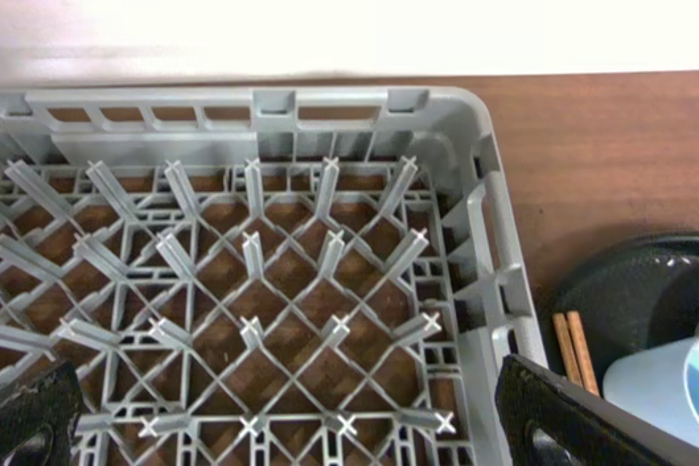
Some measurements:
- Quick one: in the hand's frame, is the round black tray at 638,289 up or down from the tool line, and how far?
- down by 128 millimetres
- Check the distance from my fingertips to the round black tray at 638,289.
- 387 millimetres
